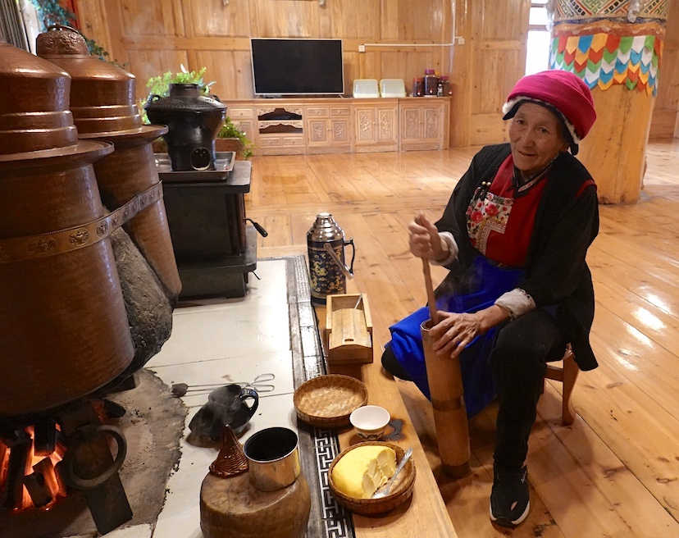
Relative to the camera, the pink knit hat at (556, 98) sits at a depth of 2.0m.
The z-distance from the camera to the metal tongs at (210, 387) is 2.5m.
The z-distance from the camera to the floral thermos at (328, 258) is 2.9m.
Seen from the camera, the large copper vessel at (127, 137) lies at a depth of 2.0m.
